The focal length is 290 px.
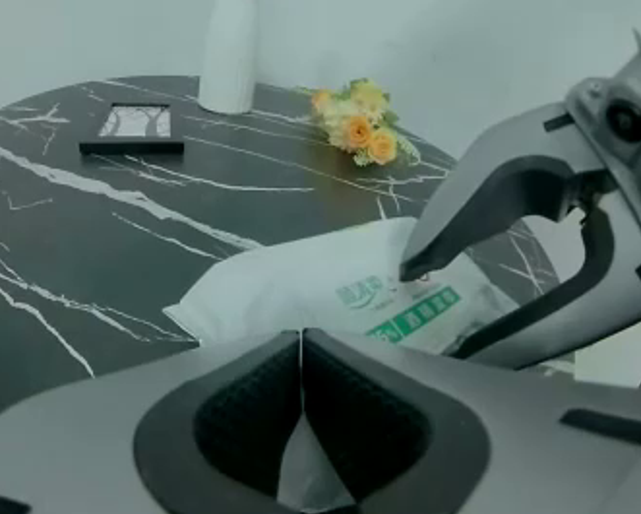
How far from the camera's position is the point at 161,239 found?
0.196m

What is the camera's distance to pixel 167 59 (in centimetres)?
48.9

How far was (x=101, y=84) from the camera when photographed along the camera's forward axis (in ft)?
1.296

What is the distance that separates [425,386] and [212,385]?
0.054 metres

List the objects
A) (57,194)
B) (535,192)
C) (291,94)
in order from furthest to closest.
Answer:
(291,94) > (57,194) > (535,192)

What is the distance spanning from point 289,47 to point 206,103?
1.367 feet

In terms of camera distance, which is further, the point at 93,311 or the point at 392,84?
the point at 392,84

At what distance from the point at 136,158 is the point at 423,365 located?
0.312m

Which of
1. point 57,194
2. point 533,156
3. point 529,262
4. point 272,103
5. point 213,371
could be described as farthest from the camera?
point 272,103

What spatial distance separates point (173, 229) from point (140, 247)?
0.097 ft

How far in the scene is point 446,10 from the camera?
1.420 feet

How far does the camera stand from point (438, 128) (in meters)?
0.553

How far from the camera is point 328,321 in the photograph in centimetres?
13.8

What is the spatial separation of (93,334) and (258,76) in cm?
72.9

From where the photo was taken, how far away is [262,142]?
0.361 metres

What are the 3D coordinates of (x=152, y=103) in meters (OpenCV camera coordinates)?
(-0.247, -0.215, 0.346)

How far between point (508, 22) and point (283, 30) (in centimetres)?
53.0

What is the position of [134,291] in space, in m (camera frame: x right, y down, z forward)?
(-0.111, 0.025, 0.160)

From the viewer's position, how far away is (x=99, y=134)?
0.833ft

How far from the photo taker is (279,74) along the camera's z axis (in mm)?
685

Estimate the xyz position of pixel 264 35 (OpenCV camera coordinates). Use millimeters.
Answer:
(-136, -543, 583)

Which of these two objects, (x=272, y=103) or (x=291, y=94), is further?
(x=291, y=94)
